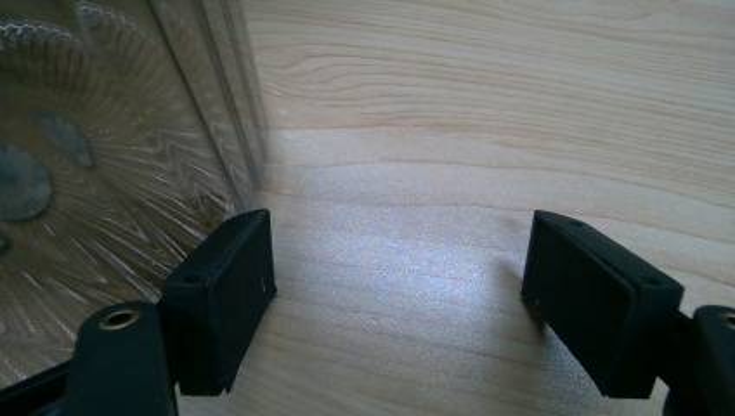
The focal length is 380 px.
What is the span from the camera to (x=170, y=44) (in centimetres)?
6.2

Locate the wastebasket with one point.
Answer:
(111,165)

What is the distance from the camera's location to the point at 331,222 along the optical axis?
0.115 metres

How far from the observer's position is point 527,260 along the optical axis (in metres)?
0.096

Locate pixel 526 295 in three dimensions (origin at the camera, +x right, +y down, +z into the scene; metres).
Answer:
(0.044, 0.024, 0.104)

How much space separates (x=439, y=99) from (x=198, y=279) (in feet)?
0.363

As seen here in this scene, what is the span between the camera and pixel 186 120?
7.2 centimetres

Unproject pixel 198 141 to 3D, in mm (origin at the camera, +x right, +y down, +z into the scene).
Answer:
(-34, -14, 77)

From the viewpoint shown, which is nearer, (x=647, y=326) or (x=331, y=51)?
(x=647, y=326)

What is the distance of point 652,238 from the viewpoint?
0.114 m

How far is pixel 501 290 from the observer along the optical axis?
4.16 inches

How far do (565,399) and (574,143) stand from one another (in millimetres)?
84

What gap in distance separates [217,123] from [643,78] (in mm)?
161

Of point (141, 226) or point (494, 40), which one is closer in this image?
point (141, 226)

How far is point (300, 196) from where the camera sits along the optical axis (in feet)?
0.394

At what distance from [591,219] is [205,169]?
11.2cm

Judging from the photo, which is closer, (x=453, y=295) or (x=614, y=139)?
(x=453, y=295)

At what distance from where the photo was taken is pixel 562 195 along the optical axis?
0.121 m
